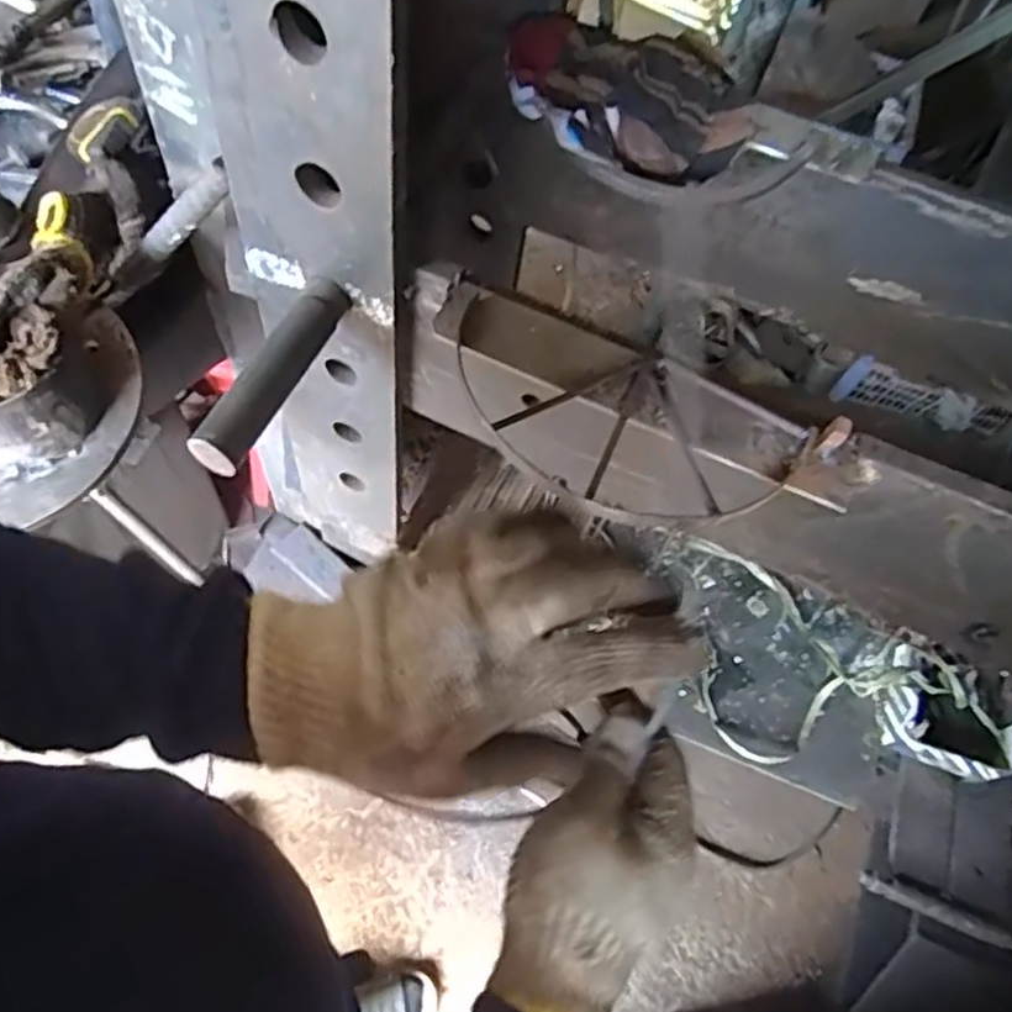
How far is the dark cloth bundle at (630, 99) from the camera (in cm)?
60.7
